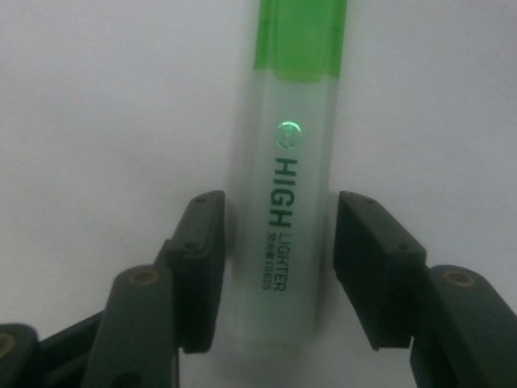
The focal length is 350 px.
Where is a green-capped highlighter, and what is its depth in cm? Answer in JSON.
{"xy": [281, 209], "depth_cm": 9.0}
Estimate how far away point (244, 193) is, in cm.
9.6
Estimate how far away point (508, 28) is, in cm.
11.1
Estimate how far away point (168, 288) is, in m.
0.065
